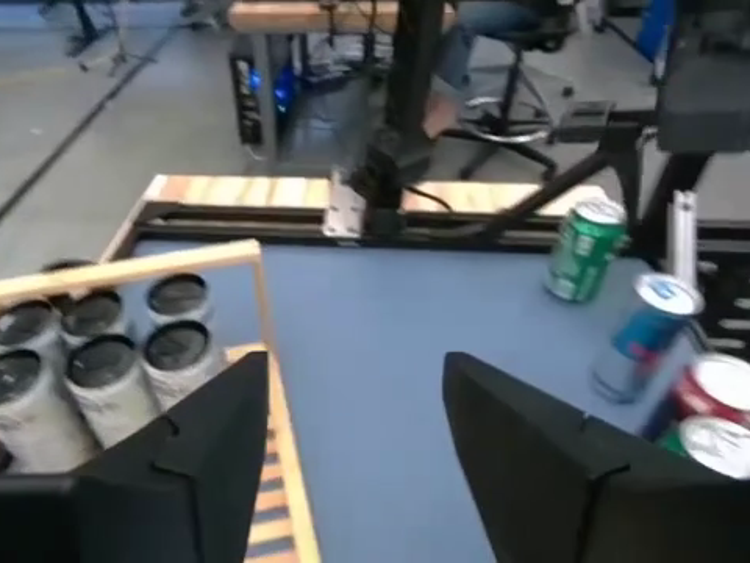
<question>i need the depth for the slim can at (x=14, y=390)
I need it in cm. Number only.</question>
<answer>37.1</answer>
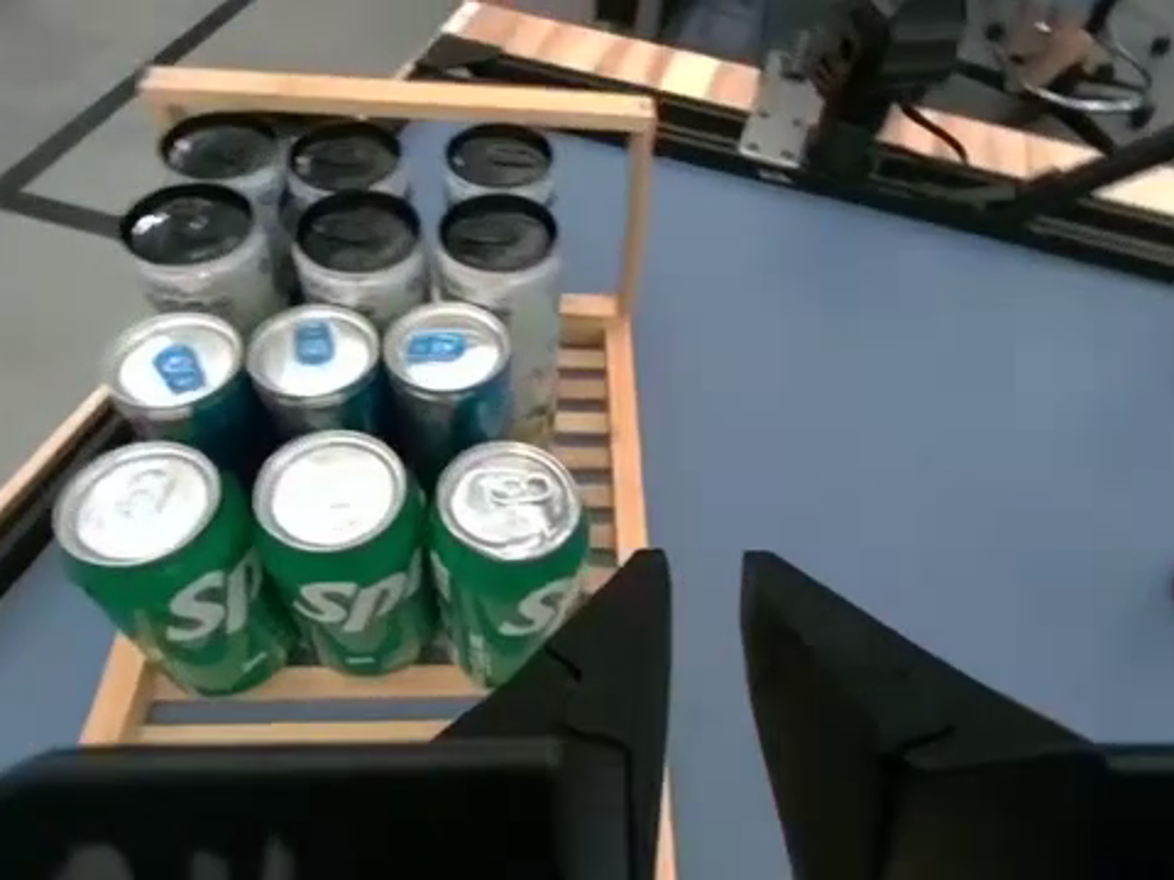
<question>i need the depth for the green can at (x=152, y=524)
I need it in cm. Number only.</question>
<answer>28.9</answer>
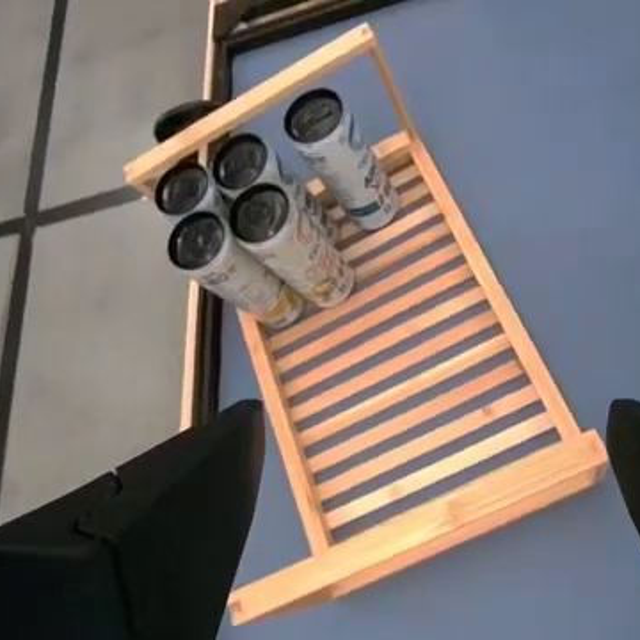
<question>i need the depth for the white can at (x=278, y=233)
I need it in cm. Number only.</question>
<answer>46.7</answer>
